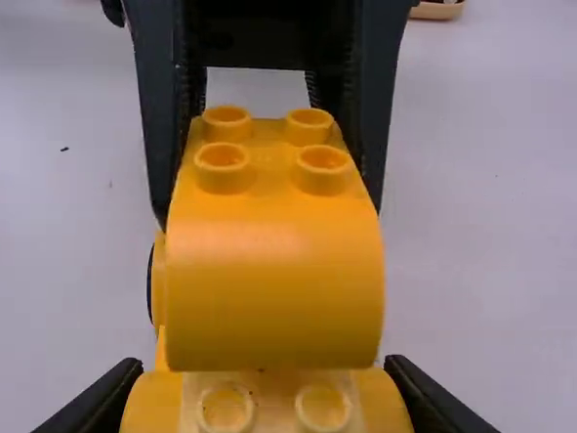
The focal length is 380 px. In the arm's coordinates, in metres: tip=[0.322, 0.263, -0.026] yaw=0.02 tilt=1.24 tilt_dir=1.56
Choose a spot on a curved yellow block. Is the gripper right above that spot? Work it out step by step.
Curved yellow block: pixel (387, 419)
Spot straight below the gripper: (268, 379)
Gap right in the image ≈ 0.021 m
Gap up in the image ≈ -0.015 m
Image right, in the arm's axes = (cos(yaw), sin(yaw)) = (cos(0.02), sin(0.02)) = (1.000, 0.020)
Image up, in the arm's axes = (-sin(yaw), cos(yaw)) = (-0.020, 1.000)
Move = gap right × image right + gap up × image up = 0.021 × (1.000, 0.020) + (-0.015) × (-0.020, 1.000) = (0.021, -0.015) m
New position = tip + move = (0.322, 0.263) + (0.021, -0.015) = (0.343, 0.248) m
Distance to move = √(0.021² + (-0.015)²) = 0.026 m
Lined up (within 0.02 m)? 0.026 ≥ 0.02, so no
